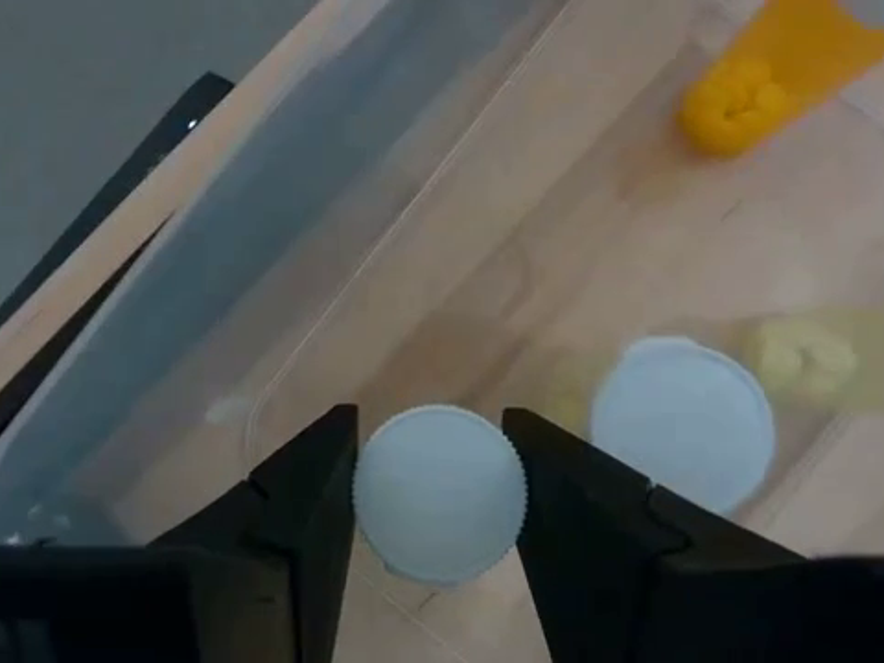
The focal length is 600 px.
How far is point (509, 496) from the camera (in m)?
0.089
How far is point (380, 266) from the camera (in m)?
0.147
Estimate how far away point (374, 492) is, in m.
0.089
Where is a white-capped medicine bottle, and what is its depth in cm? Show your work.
Position in the image: (437, 496)
Edges: (440, 406), (440, 586)
Size in the image = 586 - 406 = 180 px
Physical size ~ 2.6 cm
Depth = focal length * physical size / size in the image = 600 * 2.6 / 180 = 8.7 cm
